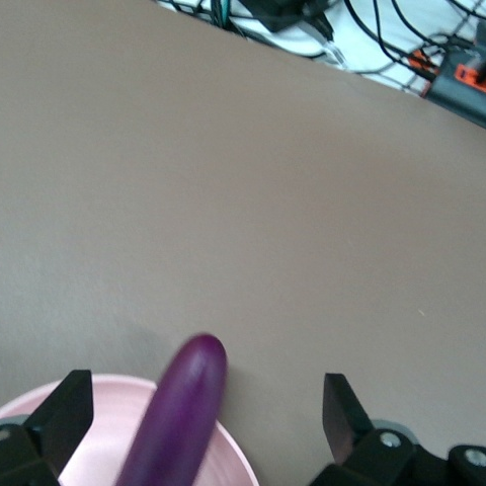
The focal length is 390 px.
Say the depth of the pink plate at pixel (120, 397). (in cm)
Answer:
about 24.7 centimeters
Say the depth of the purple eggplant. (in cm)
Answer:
about 20.2 centimeters
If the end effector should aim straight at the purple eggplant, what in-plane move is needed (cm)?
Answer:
left by 1.9 centimeters / down by 3.4 centimeters
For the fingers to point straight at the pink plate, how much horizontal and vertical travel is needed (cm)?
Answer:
left by 6.1 centimeters / down by 4.0 centimeters
